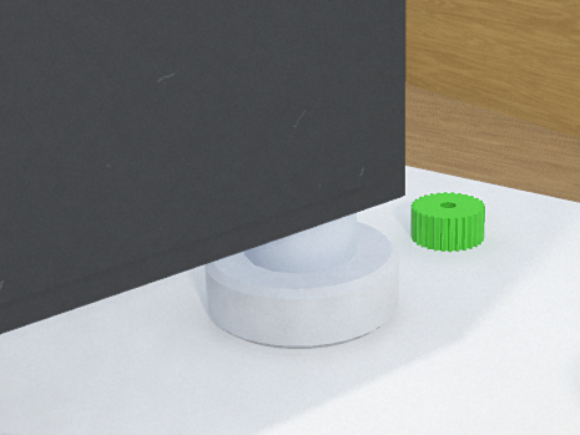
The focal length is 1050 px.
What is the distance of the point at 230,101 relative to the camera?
0.39 metres

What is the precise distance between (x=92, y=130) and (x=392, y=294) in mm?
253

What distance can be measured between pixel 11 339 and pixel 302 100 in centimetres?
25.0

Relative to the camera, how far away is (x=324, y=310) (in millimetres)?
540

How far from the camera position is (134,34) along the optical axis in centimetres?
35.9

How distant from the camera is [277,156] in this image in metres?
0.41

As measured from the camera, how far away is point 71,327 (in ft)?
1.91

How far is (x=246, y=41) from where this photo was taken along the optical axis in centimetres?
38.9

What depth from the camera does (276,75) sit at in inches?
15.81

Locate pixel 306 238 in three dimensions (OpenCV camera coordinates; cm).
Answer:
(0.8, 1.1, 54.8)

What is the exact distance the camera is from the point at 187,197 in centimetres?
39.2

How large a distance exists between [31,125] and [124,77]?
3.7cm

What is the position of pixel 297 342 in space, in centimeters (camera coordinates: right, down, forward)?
(0.4, 6.5, 54.5)
